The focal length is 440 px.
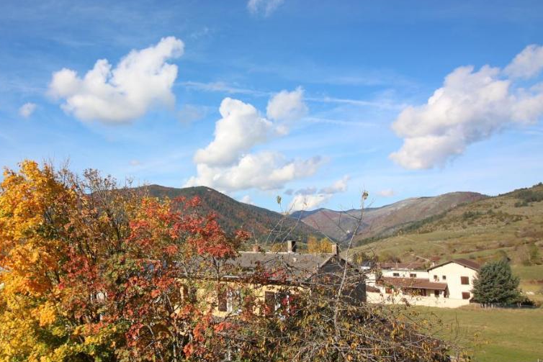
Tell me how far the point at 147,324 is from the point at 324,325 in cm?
521

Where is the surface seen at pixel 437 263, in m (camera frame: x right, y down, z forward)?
(26.69, 13.86, 78.00)

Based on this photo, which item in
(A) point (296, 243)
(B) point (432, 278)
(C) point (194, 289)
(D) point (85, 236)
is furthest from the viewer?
(B) point (432, 278)

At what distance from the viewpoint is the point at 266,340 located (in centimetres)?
1048

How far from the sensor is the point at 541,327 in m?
47.6

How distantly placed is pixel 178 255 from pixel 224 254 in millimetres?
1828

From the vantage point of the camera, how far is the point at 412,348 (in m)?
10.1

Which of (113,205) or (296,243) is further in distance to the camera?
(296,243)

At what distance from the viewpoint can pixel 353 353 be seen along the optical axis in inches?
379

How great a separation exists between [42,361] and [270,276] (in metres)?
8.06

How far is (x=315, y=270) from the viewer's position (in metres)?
11.7

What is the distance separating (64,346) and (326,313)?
8815 mm

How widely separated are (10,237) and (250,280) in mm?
9749

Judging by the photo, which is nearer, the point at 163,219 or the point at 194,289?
the point at 194,289

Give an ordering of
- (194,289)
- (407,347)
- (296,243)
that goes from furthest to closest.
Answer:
(296,243)
(194,289)
(407,347)

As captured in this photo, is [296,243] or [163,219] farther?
[296,243]

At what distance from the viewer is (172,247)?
1341 cm

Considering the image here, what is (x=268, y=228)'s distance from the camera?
14.1m

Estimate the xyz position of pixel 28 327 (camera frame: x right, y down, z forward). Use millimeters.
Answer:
(-8450, 5141, 13933)

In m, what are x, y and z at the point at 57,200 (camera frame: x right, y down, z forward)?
(-8.34, 0.80, 15.85)

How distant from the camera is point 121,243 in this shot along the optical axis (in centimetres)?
1504

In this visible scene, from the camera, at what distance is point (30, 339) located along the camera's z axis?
13896 millimetres

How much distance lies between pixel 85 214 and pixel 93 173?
241cm
